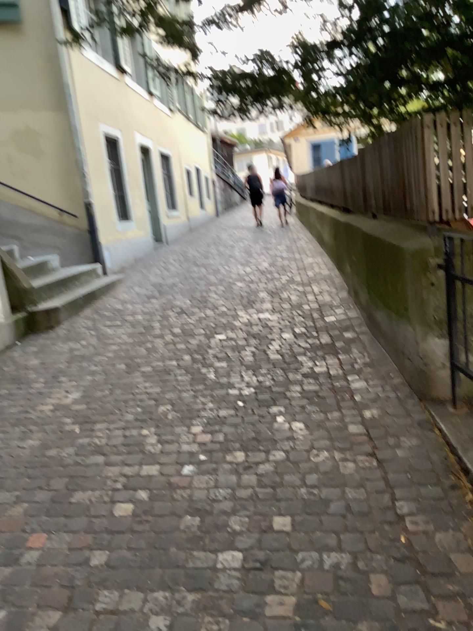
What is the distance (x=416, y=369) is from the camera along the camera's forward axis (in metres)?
3.13

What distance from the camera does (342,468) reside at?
8.17 feet

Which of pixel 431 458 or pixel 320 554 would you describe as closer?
pixel 320 554

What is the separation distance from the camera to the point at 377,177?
3.88 metres

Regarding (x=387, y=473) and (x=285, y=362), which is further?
(x=285, y=362)

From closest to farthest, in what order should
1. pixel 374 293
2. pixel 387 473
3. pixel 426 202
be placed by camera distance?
pixel 387 473
pixel 426 202
pixel 374 293

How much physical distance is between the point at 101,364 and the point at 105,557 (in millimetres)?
2263

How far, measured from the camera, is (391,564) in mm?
1879

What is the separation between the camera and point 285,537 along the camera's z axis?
2066mm

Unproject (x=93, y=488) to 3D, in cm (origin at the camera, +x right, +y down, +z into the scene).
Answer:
(-69, 84, 250)

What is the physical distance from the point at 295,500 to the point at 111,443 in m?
1.14

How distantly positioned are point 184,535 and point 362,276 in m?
2.68

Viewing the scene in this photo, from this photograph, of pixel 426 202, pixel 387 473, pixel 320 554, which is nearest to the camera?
pixel 320 554

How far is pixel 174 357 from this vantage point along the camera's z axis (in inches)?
165

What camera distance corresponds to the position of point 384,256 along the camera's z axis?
140 inches

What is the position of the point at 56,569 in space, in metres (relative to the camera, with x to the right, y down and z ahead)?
(-0.69, 0.98, 2.00)

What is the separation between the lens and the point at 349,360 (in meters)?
3.77

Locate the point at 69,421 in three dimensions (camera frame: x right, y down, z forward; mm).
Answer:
(-1038, 664, 3217)

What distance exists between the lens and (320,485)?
7.80ft

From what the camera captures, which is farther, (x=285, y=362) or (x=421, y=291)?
(x=285, y=362)

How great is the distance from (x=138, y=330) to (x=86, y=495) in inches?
104

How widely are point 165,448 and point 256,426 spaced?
53 cm

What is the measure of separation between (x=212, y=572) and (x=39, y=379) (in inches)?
97.9
